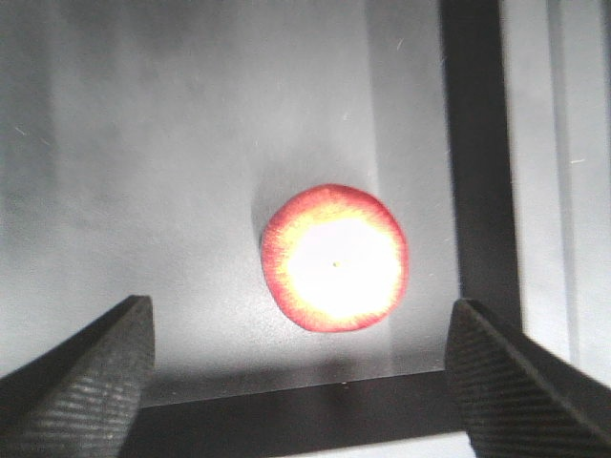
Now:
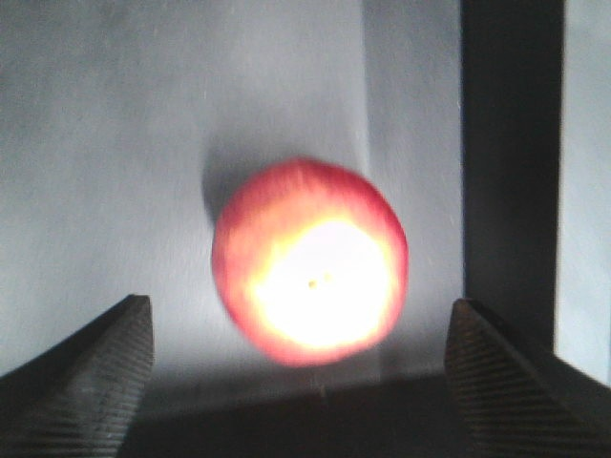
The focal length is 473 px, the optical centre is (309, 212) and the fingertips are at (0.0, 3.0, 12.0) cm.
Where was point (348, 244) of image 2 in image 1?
[362, 237]
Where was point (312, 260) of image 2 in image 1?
[335, 247]
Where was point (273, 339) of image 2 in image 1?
[306, 310]
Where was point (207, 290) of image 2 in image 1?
[253, 290]
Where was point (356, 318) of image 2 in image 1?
[369, 294]
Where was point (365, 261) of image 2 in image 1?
[374, 250]
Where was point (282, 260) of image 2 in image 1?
[311, 243]
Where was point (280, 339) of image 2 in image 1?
[311, 309]
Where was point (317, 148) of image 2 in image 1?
[339, 182]
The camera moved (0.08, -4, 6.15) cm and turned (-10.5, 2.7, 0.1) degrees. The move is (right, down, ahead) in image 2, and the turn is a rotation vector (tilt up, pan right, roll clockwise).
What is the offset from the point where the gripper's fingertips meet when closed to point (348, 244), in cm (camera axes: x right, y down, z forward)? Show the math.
Same point in image 1: (362, 237)
Lens distortion: small
With the camera's turn undone = (362, 237) rotated by (10.5, -2.7, -0.1) degrees = (340, 150)
Shift in y = 150 - 244 = -94 px
Pixels from centre = 150 - 212 = -62 px
Depth = (focal length × move down - pixels from centre × move ahead) / shift = (473 × (-4) - (-62) × 6.15) / (-94) = (-1892 - (-381.3)) / (-94) = -1510.7 / (-94) = 16.1 cm
Right of the camera = (x - centre x) × depth / focal length = (348 - 309) × 16.1 / 473 = 1.3 cm
Down from the camera = (y - centre y) × depth / focal length = (244 - 212) × 16.1 / 473 = 1.1 cm
From the fingertips = (right, down, depth) - fingertips = (1.3, 1.1, 16.1) - (0.0, 3.0, 12.0) = (1.3, -1.9, 4.1) cm
Would the fingertips close on that exact spot? no
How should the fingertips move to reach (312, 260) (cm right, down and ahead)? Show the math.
Same point in image 1: (335, 247)
Lens distortion: small
With the camera's turn undone = (335, 247) rotated by (10.5, -2.7, -0.1) degrees = (313, 160)
Shift in y = 160 - 260 = -100 px
Pixels from centre = 160 - 212 = -52 px
Depth = (focal length × move down - pixels from centre × move ahead) / shift = (473 × (-4) - (-52) × 6.15) / (-100) = (-1892 - (-319.8)) / (-100) = -1572.2 / (-100) = 15.7 cm
Right of the camera = (x - centre x) × depth / focal length = (312 - 309) × 15.7 / 473 = 0.1 cm
Down from the camera = (y - centre y) × depth / focal length = (260 - 212) × 15.7 / 473 = 1.6 cm
From the fingertips = (right, down, depth) - fingertips = (0.1, 1.6, 15.7) - (0.0, 3.0, 12.0) = (0.1, -1.4, 3.7) cm
Would the fingertips close on that exact spot? no
